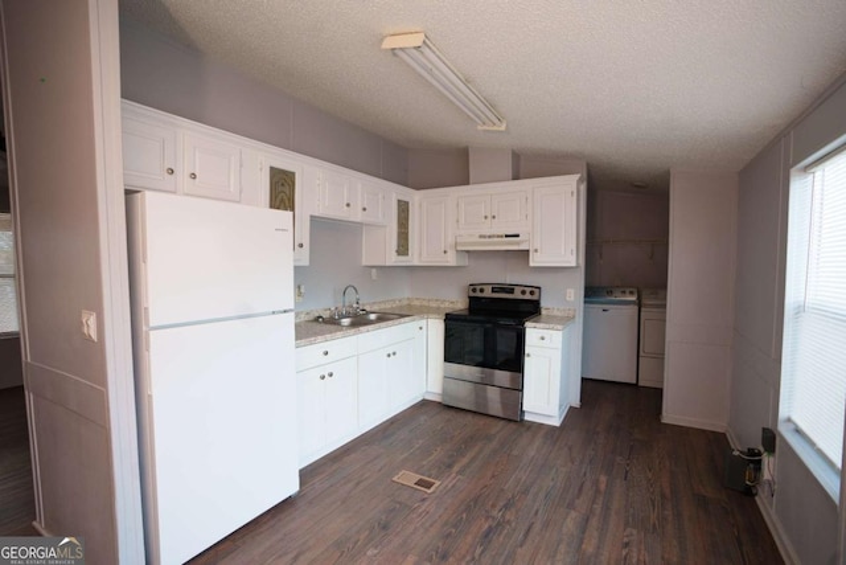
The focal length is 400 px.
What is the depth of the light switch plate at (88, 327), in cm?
161.2
